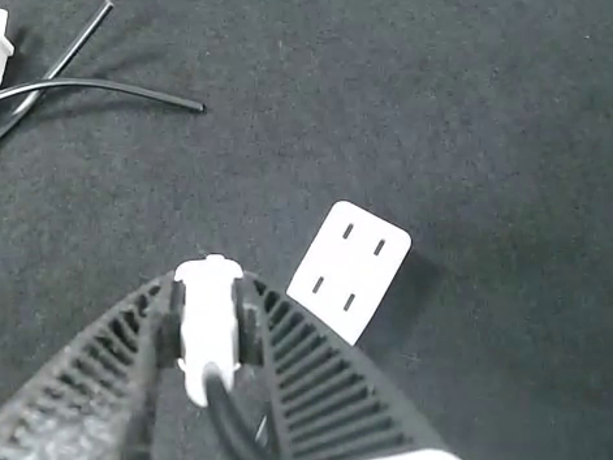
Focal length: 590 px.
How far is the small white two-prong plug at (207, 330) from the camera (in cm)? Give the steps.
Physical size ≈ 1.2 cm
Endpoints: (180, 330), (237, 330)
Size in the image = 237 − 180 = 57 px
Depth = focal length × physical size ÷ size in the image = 590 × 1.2 ÷ 57 = 12.4 cm
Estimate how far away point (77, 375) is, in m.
0.097
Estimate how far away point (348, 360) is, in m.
0.102
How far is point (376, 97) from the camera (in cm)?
24.3
